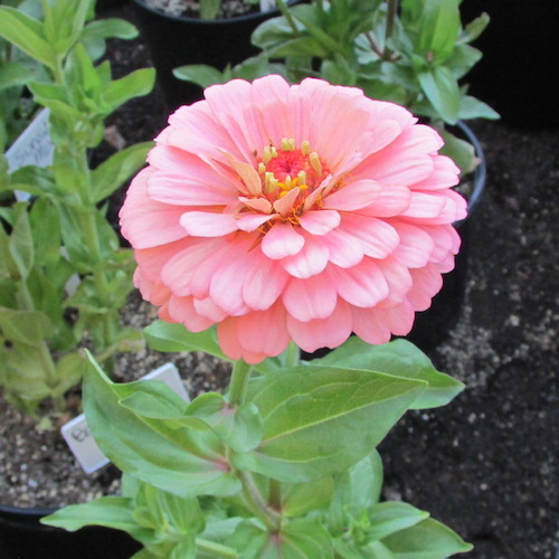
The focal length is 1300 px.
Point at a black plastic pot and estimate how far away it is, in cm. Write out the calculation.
Position in the image: (455, 278)
Edges: (428, 350), (477, 140)
Span in the image = √((477 - 428)² + (350 - 140)²) = 216 px
Actual span ≈ 9.4 cm
Depth = focal length · actual span / span in the image = 1300 · 9.4 / 216 = 56.6 cm
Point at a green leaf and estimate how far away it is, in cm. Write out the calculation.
Position in the image: (323, 419)
Edges: (234, 457), (426, 384)
Span in the image = √((426 - 234)² + (457 - 384)²) = 205 px
Actual span ≈ 5.6 cm
Depth = focal length · actual span / span in the image = 1300 · 5.6 / 205 = 35.5 cm
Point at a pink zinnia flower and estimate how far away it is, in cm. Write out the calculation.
Position in the image: (292, 217)
Edges: (121, 220), (463, 214)
Span in the image = √((463 - 121)² + (220 - 214)²) = 342 px
Actual span ≈ 8.2 cm
Depth = focal length · actual span / span in the image = 1300 · 8.2 / 342 = 31.2 cm
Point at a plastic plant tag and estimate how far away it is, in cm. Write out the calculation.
Position in the image: (83, 432)
Edges: (73, 452), (178, 371)
Span in the image = √((178 - 73)² + (452 - 371)²) = 133 px
Actual span ≈ 4.9 cm
Depth = focal length · actual span / span in the image = 1300 · 4.9 / 133 = 47.9 cm
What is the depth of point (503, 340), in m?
0.588
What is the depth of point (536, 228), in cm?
63.5
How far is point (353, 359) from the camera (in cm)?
38.4
